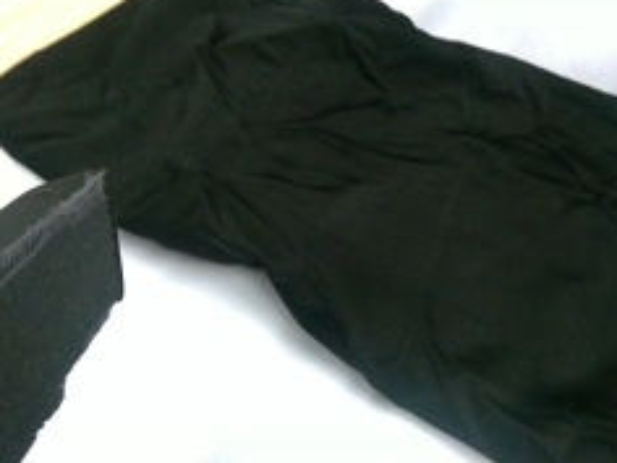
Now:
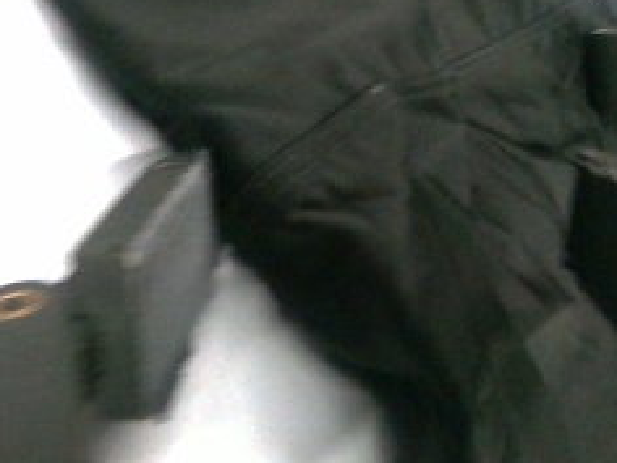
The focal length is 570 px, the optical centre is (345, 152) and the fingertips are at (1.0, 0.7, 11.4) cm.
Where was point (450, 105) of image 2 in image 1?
[240, 138]
